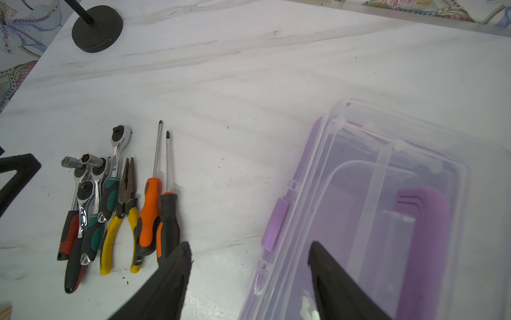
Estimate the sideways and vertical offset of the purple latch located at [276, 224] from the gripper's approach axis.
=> In the gripper's frame, pointing the fingers straight at the purple latch located at [276, 224] calls for a shift of 2.9 centimeters to the right and 5.4 centimeters down.
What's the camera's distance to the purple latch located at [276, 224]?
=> Depth: 17.9 centimeters.
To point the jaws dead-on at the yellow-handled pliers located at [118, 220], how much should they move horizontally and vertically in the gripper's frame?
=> You'd move 19.9 centimeters to the left and 12.6 centimeters down.
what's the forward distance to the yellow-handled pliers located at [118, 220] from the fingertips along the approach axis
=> About 14.3 centimeters.
